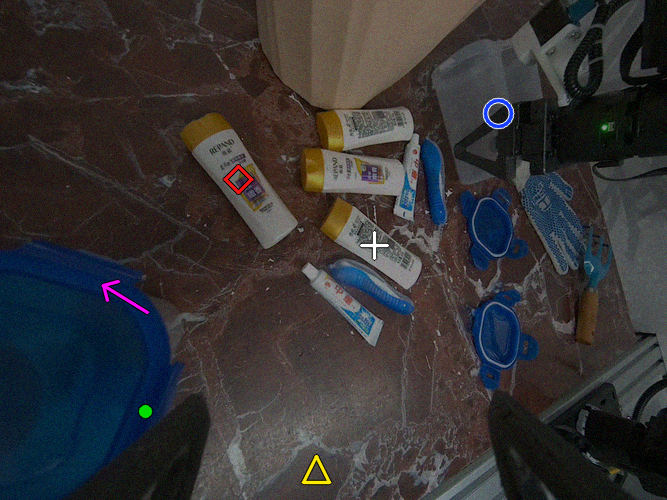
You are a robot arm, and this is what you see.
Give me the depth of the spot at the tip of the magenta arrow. 105mm
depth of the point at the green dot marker 106mm
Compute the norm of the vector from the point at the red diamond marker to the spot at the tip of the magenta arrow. 159mm
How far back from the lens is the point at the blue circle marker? 275mm
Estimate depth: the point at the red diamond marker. 248mm
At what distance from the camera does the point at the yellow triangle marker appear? 263mm
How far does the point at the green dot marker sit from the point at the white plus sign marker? 226mm
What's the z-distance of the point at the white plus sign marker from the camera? 292mm
